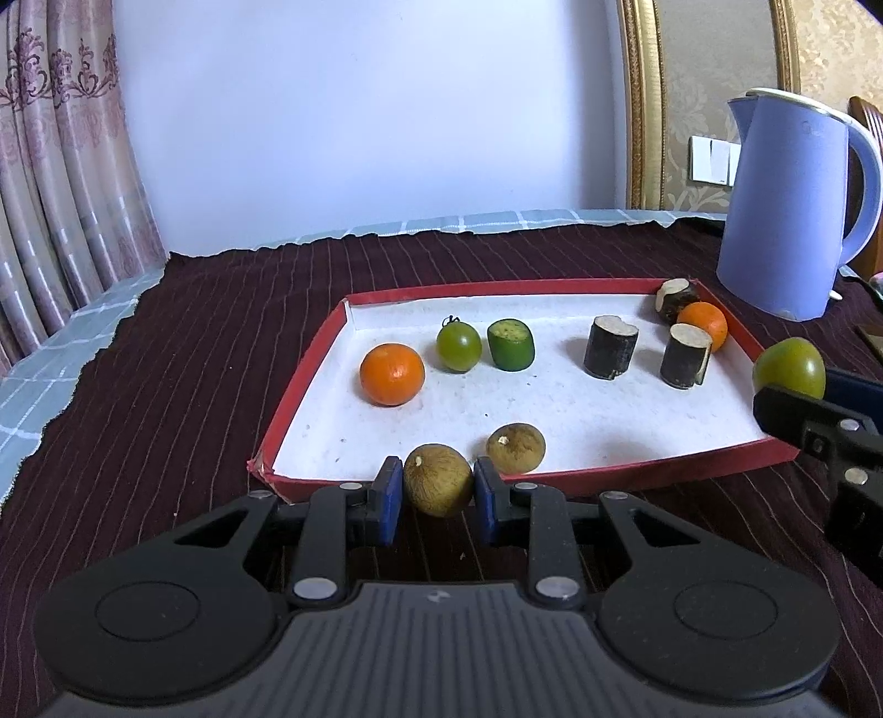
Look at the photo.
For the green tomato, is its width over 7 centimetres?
no
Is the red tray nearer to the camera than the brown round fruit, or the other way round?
the brown round fruit
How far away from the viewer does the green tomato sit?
about 28.1 centimetres
